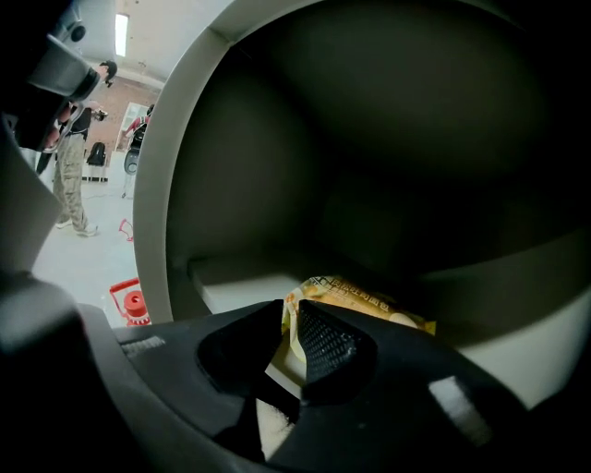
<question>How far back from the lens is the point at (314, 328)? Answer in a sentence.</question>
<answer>The distance between the lens and the point at (314, 328) is 7.9 centimeters.</answer>
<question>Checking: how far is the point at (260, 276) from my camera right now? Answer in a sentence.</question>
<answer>Seen from the camera, the point at (260, 276) lies at a depth of 16.9 centimeters.</answer>
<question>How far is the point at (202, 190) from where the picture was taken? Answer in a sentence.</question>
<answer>The estimated depth of the point at (202, 190) from the camera is 12.4 centimeters.</answer>
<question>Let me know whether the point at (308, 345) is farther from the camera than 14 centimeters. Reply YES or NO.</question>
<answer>NO.</answer>
